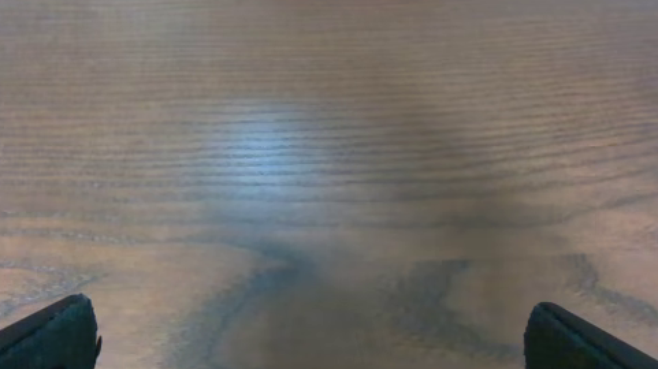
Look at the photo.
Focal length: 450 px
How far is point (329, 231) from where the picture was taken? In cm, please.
approximately 20.2 cm
